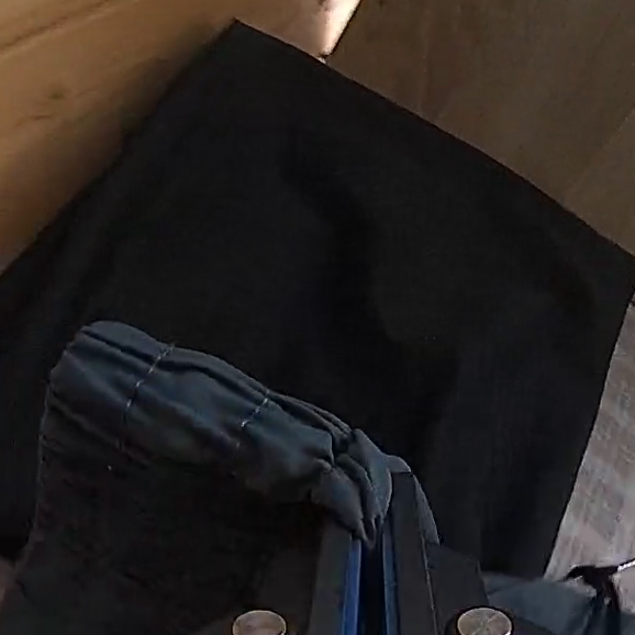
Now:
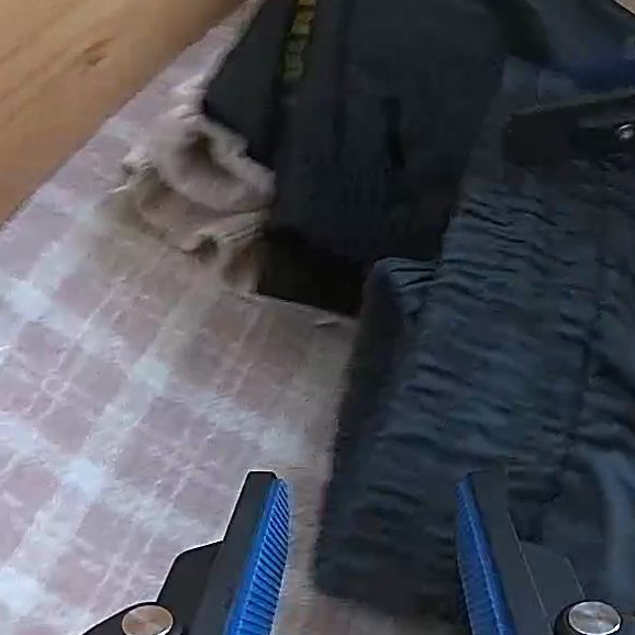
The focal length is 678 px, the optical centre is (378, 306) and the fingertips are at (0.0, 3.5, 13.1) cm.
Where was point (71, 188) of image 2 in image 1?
out of view
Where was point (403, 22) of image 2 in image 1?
[195, 247]
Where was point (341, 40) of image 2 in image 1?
[89, 280]
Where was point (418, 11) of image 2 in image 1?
[218, 232]
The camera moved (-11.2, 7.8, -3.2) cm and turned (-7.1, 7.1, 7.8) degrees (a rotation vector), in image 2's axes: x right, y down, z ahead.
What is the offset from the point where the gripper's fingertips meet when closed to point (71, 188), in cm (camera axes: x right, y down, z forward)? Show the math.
Match in image 1: out of view, so can't triangulate
Depth ~ 22.8 cm
Right of the camera ~ -11.3 cm
Down from the camera ~ -4.3 cm
Offset = (right, down, depth) - fingertips = (-11.3, -4.3, 22.8) - (0.0, 3.5, 13.1) = (-11.3, -7.8, 9.7) cm
Between the fingers? no
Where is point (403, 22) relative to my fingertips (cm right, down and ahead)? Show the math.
Match in image 1: (195, 247)
Lens distortion: significant, but it mostly cancels in the depth
Without the rotation = (195, 247) rotated by (7.1, -7.1, -7.8) degrees = (85, 190)
Parallax in x = 85 - 403 = -318 px
Pixels from centre = 85 - 378 = -293 px
Depth = (focal length * move right - pixels from centre * move ahead) / parallax = (678 * (-11.2) - (-293) * (-3.2)) / (-318) = (-7593.6 - 937.6) / (-318) = -8531.2 / (-318) = 26.8 cm
Right of the camera ~ 1.0 cm
Down from the camera ~ -12.0 cm
Offset = (right, down, depth) - fingertips = (1.0, -12.0, 26.8) - (0.0, 3.5, 13.1) = (1.0, -15.5, 13.7) cm
Between the fingers? no
